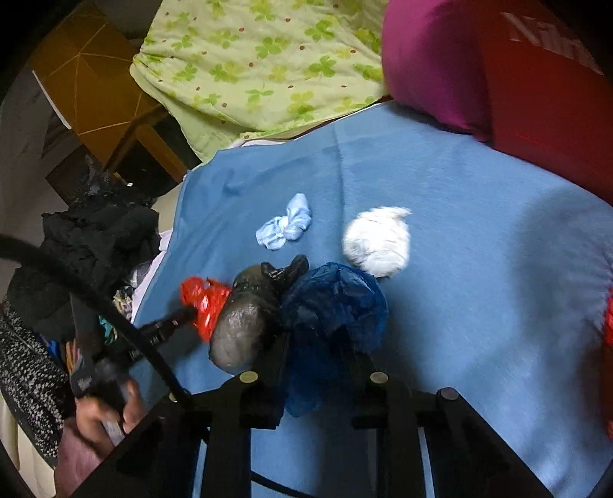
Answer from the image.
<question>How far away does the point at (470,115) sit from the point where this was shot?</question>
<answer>Around 21.7 cm.</answer>
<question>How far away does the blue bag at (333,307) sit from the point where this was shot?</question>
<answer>Around 11.3 cm.</answer>
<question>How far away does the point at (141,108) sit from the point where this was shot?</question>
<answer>Around 64.8 cm.</answer>
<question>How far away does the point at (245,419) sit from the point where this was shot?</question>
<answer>Around 6.2 cm.</answer>
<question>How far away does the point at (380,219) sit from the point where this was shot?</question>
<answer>Around 18.1 cm.</answer>
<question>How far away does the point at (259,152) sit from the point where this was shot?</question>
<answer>Around 57.2 cm.</answer>
